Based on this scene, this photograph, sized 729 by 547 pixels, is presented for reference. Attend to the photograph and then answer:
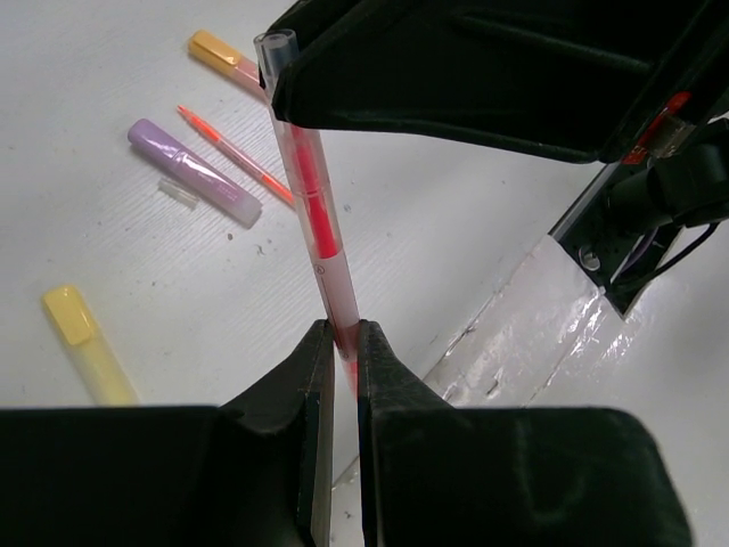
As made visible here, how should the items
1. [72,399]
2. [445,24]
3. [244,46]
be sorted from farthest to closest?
[244,46] → [72,399] → [445,24]

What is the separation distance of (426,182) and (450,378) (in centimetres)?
19.2

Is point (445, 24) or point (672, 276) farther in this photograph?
point (672, 276)

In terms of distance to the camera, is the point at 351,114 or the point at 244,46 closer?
the point at 351,114

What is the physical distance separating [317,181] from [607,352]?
0.459 m

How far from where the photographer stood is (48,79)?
1.160ft

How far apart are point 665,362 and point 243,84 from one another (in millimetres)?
528

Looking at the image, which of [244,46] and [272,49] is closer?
[272,49]

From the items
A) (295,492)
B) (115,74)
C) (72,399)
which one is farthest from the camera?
(115,74)

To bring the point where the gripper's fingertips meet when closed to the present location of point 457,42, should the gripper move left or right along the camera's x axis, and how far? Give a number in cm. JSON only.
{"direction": "right", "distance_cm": 2.4}

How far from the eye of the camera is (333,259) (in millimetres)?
125

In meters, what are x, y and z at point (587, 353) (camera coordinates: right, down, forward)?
(0.228, 0.077, 0.460)

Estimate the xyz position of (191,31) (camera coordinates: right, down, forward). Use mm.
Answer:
(-159, -225, 399)

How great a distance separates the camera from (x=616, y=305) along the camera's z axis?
486mm

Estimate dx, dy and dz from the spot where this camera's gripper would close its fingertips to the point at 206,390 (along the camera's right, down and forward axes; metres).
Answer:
(-0.119, 0.070, 0.196)

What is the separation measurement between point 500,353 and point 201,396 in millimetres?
272

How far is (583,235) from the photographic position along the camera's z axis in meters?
0.488

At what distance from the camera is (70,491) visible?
0.031 meters

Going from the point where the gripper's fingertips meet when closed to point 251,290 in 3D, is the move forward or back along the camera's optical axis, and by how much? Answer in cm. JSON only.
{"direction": "forward", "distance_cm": 22.2}

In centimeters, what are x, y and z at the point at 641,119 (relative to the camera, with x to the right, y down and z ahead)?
(6.4, -3.7, 10.3)

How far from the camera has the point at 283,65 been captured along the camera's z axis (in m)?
0.087

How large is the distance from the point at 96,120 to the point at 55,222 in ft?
0.299

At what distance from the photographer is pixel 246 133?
0.397 meters

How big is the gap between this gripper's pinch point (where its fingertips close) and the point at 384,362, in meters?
0.047

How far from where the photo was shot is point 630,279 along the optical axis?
1.634ft

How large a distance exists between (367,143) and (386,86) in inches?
13.98

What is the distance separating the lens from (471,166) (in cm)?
46.6
